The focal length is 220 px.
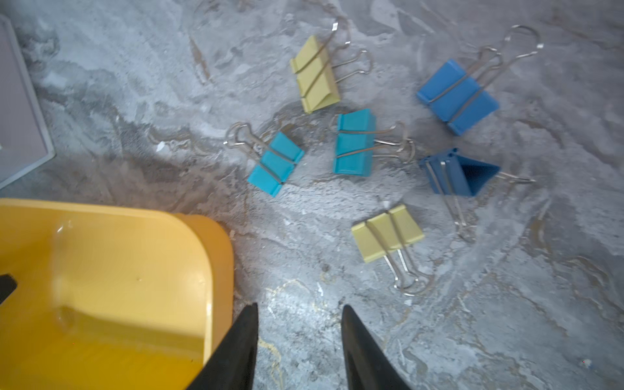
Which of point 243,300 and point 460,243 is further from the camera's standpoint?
point 243,300

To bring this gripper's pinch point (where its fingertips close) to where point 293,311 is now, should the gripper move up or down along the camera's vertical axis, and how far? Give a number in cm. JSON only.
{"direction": "down", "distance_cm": 5.9}

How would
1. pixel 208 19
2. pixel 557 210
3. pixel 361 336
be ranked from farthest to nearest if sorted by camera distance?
pixel 208 19
pixel 557 210
pixel 361 336

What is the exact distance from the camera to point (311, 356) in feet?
0.701

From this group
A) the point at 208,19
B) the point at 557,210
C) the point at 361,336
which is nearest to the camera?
the point at 361,336

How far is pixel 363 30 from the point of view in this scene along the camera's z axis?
204 millimetres

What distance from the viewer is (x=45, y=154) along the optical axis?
0.255 metres

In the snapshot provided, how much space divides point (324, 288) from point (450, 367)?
12.7 centimetres

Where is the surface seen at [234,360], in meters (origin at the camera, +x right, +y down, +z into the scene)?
(-0.020, 0.049, 0.068)

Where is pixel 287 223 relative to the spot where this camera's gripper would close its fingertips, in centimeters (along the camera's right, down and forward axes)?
(-1.2, -2.2, 12.1)

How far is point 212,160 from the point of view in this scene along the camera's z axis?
228 mm

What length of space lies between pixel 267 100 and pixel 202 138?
3.03 inches

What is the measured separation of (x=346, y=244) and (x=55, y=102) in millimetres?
366

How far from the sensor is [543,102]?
18.2 cm

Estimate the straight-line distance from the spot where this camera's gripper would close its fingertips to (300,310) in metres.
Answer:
0.133

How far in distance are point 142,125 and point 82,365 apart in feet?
0.766

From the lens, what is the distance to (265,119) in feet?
0.719

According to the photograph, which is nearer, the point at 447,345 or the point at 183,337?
the point at 447,345

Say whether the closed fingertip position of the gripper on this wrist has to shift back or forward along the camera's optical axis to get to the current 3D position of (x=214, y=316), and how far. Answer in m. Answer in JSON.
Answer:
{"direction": "forward", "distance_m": 0.065}

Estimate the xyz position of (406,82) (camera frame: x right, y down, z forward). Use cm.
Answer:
(9.8, -9.4, 19.9)

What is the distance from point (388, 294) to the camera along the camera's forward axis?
0.203 meters

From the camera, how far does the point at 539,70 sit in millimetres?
183

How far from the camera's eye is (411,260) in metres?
0.200

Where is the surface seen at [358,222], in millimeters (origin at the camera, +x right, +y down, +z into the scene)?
(56, 27, 207)

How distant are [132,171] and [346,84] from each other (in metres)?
0.243

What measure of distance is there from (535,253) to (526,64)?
5.86 inches
